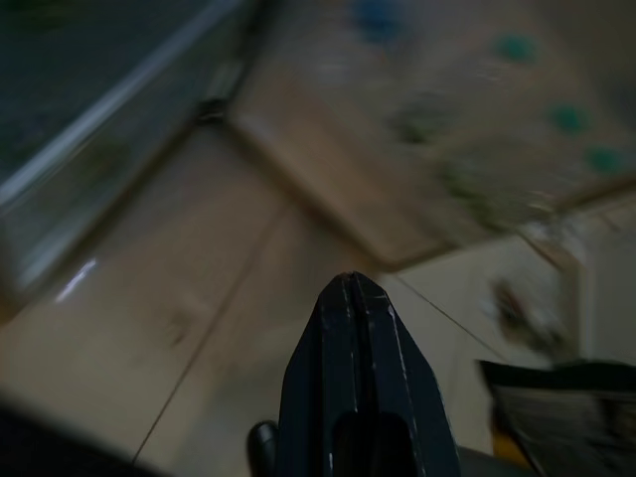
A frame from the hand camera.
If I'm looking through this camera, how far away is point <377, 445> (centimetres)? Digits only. 6.6
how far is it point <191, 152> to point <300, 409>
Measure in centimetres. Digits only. 77.8
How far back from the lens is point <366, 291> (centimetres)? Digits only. 9.3
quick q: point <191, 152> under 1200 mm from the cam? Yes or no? yes
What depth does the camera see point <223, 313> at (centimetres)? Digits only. 70.9
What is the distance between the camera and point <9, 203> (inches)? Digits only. 12.6
